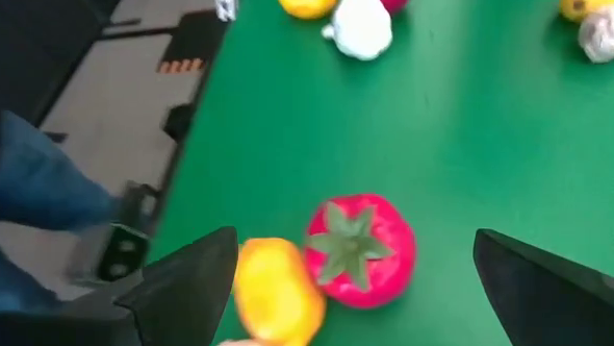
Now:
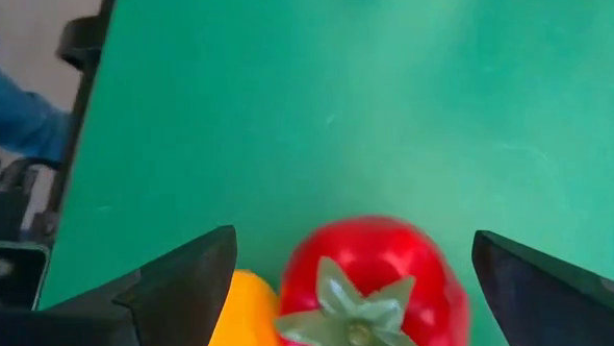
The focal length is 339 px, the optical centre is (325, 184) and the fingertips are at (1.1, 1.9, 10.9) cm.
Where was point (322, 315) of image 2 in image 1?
[326, 235]
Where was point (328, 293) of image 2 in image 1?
[329, 220]
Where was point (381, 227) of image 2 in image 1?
[361, 196]
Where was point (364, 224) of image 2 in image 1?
[352, 196]
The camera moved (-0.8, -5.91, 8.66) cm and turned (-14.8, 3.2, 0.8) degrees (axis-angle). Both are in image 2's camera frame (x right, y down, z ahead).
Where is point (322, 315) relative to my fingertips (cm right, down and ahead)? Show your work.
Match in image 1: (326, 235)
Lens distortion: small
Without the rotation = (326, 235) rotated by (14.8, -3.2, -0.8) degrees = (307, 147)
Shift in y = 147 - 315 = -168 px
Pixels from centre = 147 - 184 = -37 px
Depth = (focal length * move down - pixels from centre * move ahead) / shift = (339 * (-5.91) - (-37) * 8.66) / (-168) = (-2003.49 - (-320.42)) / (-168) = -1683.07 / (-168) = 10.0 cm
Right of the camera = (x - centre x) * depth / focal length = (322 - 325) * 10.0 / 339 = -0.1 cm
Down from the camera = (y - centre y) * depth / focal length = (315 - 184) * 10.0 / 339 = 3.9 cm
From the fingertips = (right, down, depth) - fingertips = (-0.1, 3.9, 10.0) - (1.1, 1.9, 10.9) = (-1.2, 2.0, -0.9) cm
Would the fingertips close on that exact spot? maybe
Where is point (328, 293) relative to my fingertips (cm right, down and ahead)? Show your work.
Match in image 1: (329, 220)
Lens distortion: small
Without the rotation = (329, 220) rotated by (14.8, -3.2, -0.8) degrees = (310, 132)
Shift in y = 132 - 293 = -161 px
Pixels from centre = 132 - 184 = -52 px
Depth = (focal length * move down - pixels from centre * move ahead) / shift = (339 * (-5.91) - (-52) * 8.66) / (-161) = (-2003.49 - (-450.32)) / (-161) = -1553.17 / (-161) = 9.6 cm
Right of the camera = (x - centre x) * depth / focal length = (328 - 325) * 9.6 / 339 = 0.1 cm
Down from the camera = (y - centre y) * depth / focal length = (293 - 184) * 9.6 / 339 = 3.1 cm
From the fingertips = (right, down, depth) - fingertips = (0.1, 3.1, 9.6) - (1.1, 1.9, 10.9) = (-1.0, 1.2, -1.3) cm
Would the fingertips close on that exact spot? yes
